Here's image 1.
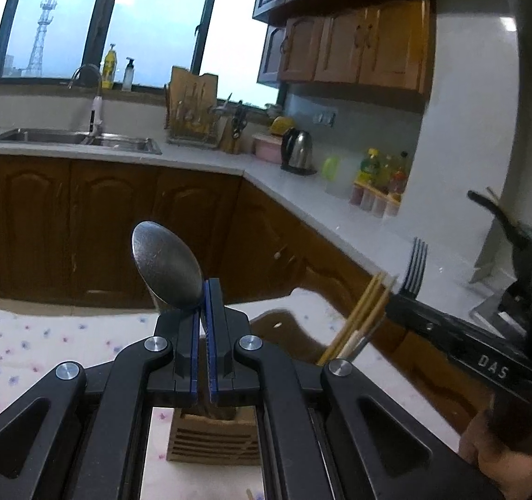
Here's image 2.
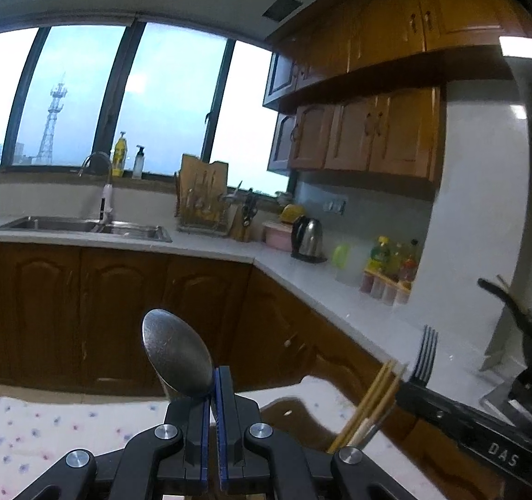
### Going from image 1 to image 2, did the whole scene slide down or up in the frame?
down

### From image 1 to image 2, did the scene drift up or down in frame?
down

